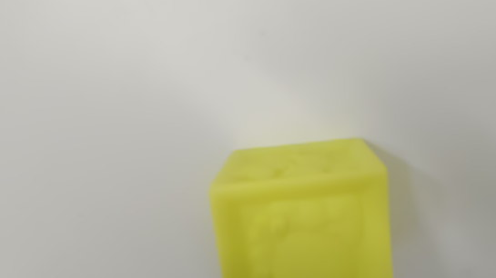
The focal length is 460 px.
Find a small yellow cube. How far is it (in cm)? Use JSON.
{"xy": [300, 211], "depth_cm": 14.2}
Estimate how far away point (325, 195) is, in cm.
14.0
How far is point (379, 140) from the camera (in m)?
0.185
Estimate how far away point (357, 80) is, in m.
0.179
